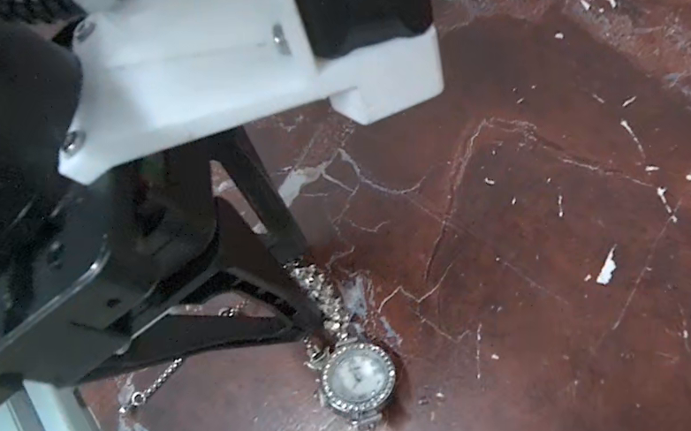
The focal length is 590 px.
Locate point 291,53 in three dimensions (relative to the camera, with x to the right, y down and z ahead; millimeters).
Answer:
(-10, -34, 140)

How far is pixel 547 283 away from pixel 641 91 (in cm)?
8.0

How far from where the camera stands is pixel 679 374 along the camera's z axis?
17.4 centimetres

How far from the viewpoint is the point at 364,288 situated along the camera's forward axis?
241 mm

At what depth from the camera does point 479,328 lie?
0.698ft

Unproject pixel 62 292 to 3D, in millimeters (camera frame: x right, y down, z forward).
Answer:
(-57, 15, 149)

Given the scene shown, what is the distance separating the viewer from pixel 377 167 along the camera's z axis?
257mm

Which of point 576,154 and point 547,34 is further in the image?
point 547,34

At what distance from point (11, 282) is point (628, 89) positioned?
20.0 centimetres

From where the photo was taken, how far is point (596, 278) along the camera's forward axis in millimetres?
197

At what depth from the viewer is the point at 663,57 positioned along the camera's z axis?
21.1cm

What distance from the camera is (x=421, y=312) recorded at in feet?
0.741

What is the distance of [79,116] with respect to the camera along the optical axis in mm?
156

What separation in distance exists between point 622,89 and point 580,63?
21 mm

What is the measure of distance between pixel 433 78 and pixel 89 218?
84mm

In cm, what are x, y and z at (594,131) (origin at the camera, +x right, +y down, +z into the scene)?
(9.6, -3.1, 21.5)

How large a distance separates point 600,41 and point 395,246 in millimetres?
114

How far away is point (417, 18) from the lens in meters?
0.139

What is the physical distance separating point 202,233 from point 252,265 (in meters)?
0.022
